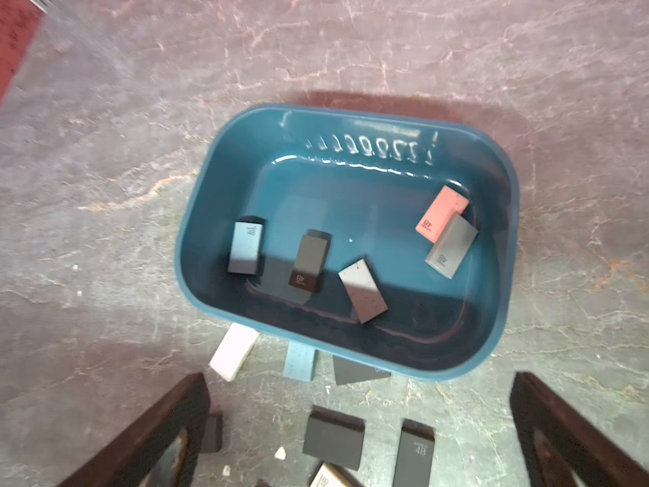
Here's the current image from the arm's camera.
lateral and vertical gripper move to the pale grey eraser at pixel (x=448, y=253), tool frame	Right by 0.07 meters and down by 0.05 meters
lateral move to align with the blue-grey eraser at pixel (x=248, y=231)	Left by 0.10 meters
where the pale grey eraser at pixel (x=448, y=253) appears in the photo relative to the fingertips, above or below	Above
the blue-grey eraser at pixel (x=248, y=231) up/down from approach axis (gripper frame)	Down by 0.05 meters
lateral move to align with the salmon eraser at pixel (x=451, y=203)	Right by 0.08 meters
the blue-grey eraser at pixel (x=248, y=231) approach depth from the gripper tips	0.19 meters
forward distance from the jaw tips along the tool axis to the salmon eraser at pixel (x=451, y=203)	0.18 meters
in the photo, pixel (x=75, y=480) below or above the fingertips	Below
